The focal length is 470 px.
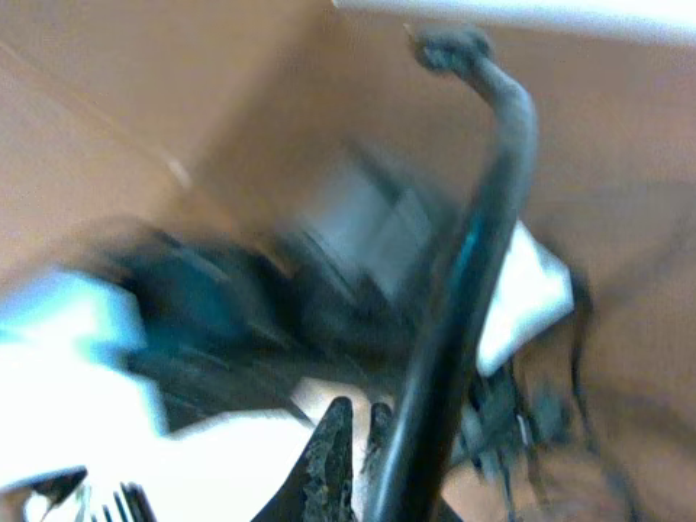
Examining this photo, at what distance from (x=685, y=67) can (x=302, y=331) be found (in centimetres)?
45.7

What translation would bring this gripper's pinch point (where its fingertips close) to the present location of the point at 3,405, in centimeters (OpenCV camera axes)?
(-11.9, 1.4, 6.6)

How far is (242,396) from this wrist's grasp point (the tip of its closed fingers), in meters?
0.102

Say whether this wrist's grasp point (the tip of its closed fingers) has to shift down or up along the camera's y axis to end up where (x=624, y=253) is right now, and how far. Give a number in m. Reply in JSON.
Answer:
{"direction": "up", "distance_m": 0.041}

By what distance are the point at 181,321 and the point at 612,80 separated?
47.9 centimetres

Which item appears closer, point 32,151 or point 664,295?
point 664,295

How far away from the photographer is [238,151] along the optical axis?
77.7cm

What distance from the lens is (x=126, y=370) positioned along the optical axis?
16.9 cm

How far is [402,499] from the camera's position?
0.193 ft

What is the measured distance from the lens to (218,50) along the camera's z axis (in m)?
0.766

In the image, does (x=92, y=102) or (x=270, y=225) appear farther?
(x=92, y=102)

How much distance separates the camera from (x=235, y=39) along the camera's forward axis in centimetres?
77.9

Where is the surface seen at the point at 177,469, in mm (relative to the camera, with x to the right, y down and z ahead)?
(-195, 239, 545)

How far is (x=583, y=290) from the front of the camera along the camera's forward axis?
39.1 cm

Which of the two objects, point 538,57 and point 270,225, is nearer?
point 538,57

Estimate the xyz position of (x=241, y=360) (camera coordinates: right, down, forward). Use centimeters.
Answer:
(-4.1, 3.8, 18.3)

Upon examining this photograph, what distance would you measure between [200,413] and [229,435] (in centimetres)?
37.5

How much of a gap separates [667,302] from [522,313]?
16.3 centimetres

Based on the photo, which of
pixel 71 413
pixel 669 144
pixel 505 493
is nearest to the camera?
pixel 71 413

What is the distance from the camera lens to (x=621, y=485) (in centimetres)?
31.9

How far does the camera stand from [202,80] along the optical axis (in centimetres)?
76.5

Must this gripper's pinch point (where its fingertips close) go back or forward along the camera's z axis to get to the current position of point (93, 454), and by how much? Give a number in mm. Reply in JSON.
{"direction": "forward", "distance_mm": 78}

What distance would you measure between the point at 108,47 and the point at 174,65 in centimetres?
9.3

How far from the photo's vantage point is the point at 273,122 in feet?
2.495

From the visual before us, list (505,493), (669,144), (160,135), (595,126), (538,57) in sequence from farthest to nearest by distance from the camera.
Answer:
1. (160,135)
2. (538,57)
3. (595,126)
4. (669,144)
5. (505,493)

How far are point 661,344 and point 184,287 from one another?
34.0cm

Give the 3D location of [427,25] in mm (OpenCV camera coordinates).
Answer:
(112, -335, 661)
